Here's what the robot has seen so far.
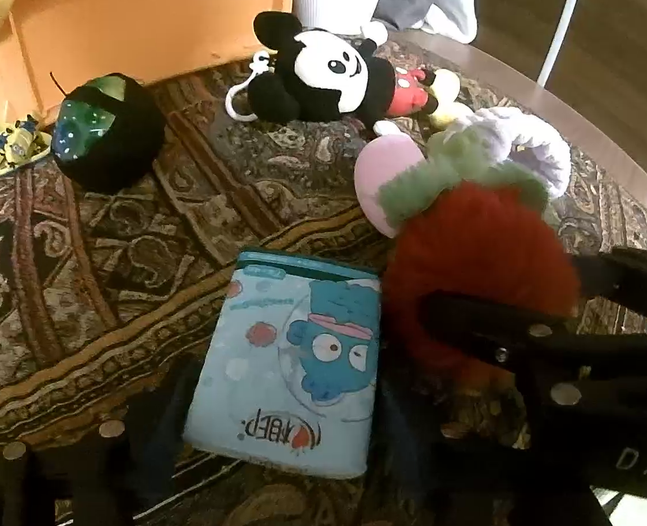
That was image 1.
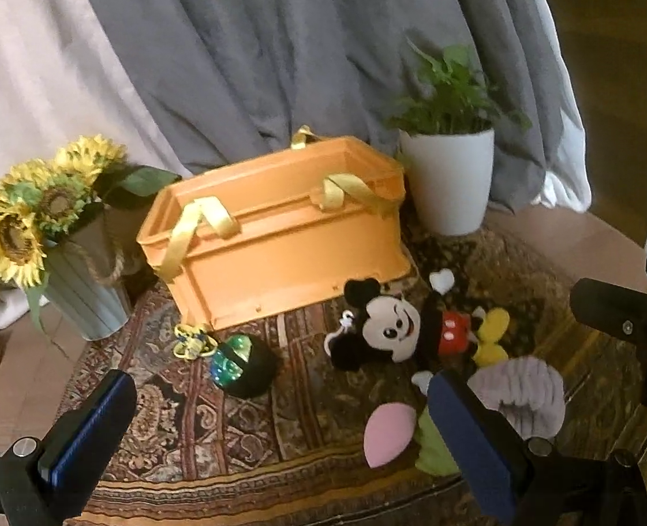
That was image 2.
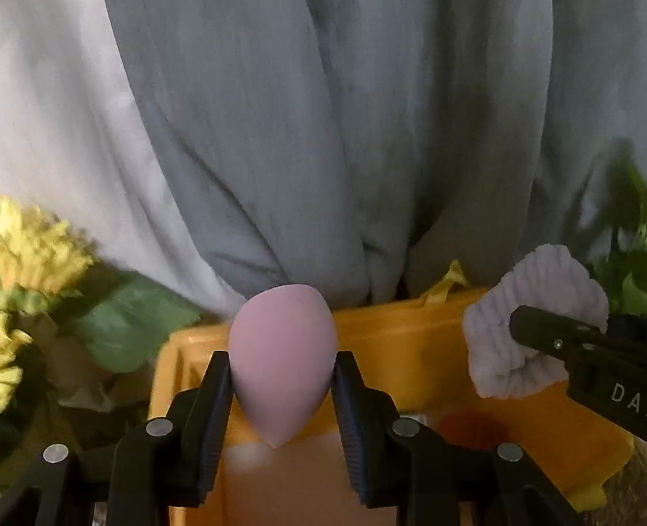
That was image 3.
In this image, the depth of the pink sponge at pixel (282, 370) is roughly 4 in.
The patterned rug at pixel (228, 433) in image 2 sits 11 in from the camera.
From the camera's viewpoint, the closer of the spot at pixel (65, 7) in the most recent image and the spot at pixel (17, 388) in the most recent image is the spot at pixel (17, 388) in the most recent image.
